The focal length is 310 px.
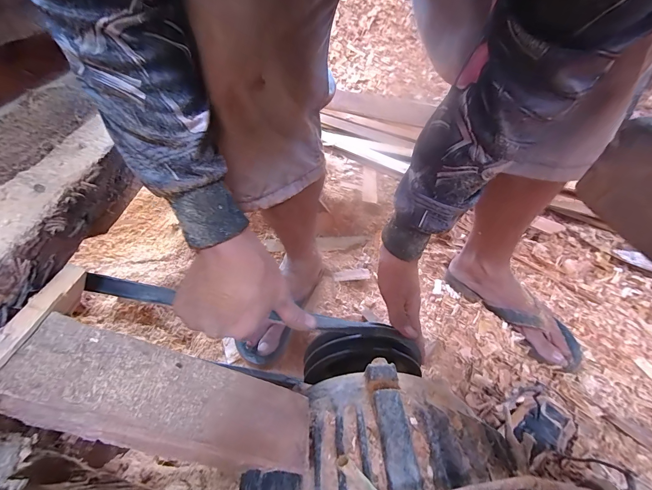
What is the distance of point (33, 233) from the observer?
0.192m

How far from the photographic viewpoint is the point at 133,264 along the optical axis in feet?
2.658

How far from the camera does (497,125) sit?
10.88 inches

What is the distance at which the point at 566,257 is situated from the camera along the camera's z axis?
0.759 metres

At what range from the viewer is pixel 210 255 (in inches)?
10.75

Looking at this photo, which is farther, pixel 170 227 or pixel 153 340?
pixel 170 227

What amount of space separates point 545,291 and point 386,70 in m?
1.116

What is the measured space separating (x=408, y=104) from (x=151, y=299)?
1.286 m

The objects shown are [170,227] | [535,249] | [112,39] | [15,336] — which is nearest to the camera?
[15,336]

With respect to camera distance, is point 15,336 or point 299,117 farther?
point 299,117

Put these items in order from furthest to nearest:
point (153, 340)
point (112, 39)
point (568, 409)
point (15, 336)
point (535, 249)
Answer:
point (535, 249) → point (153, 340) → point (568, 409) → point (112, 39) → point (15, 336)

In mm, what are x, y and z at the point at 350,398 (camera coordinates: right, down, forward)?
(21, 136, 276)

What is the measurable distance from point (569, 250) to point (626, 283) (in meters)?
0.121

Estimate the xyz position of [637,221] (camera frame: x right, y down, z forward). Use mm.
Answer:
(94, -7, 96)

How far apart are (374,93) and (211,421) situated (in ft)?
4.459

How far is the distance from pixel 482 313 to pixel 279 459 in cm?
47.2

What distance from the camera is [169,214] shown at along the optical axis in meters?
0.949

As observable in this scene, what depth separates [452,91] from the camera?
0.306 m

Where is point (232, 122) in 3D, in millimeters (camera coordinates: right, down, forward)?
(-85, -111, 276)

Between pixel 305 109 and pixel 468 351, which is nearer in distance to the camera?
pixel 305 109

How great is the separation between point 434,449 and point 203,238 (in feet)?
0.801

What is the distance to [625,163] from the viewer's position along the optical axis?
0.100 meters

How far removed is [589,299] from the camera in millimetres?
678
